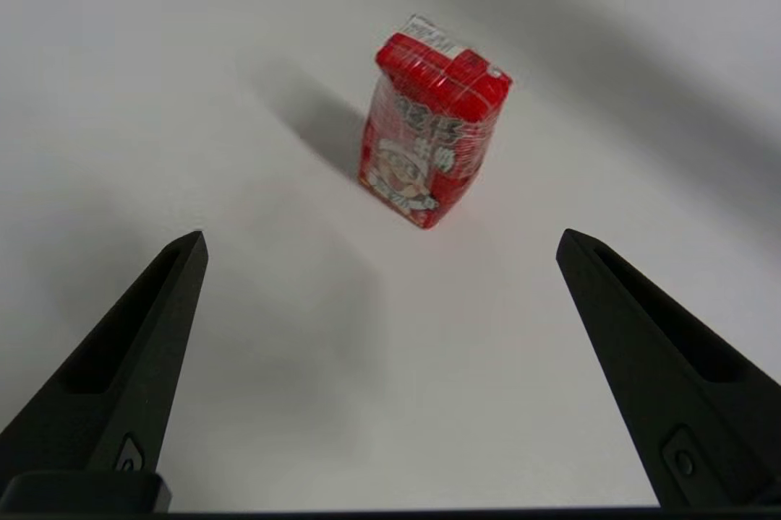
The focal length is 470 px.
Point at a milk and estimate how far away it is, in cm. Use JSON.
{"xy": [431, 122], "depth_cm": 17.6}
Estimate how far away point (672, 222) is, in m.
0.243
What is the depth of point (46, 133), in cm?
26.5
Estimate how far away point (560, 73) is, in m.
0.280
